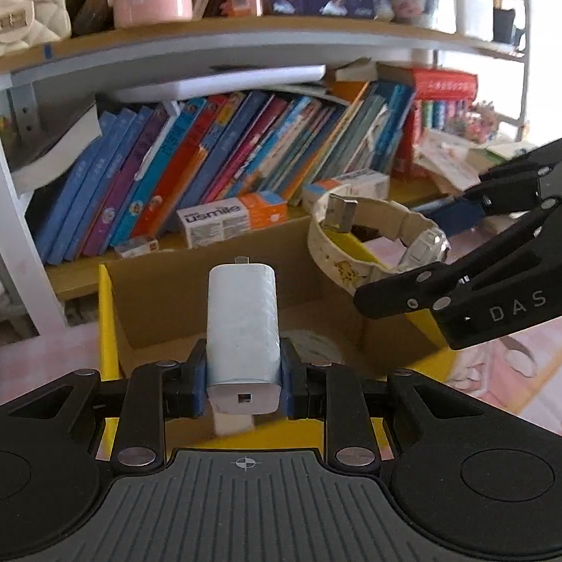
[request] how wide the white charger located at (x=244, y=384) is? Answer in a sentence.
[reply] The physical width of the white charger located at (x=244, y=384) comes out to 1.0 inches.
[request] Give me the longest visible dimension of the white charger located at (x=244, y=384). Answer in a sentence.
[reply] The true length of the white charger located at (x=244, y=384), not its pixel size, is 2.2 inches.
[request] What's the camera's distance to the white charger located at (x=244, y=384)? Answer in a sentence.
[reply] The distance from the camera to the white charger located at (x=244, y=384) is 4.5 inches.
